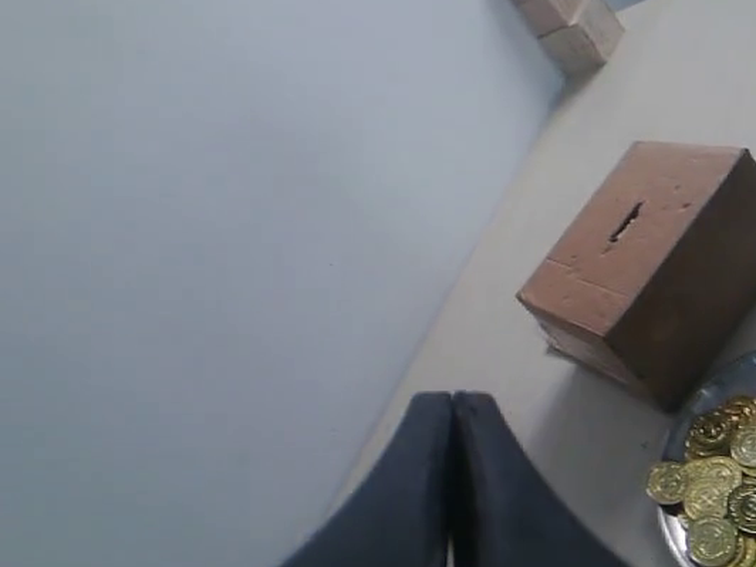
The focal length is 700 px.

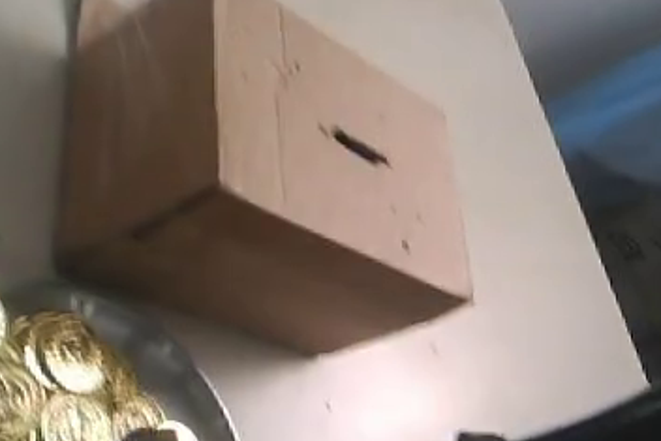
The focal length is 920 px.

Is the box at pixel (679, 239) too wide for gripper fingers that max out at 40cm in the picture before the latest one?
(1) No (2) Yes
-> (1)
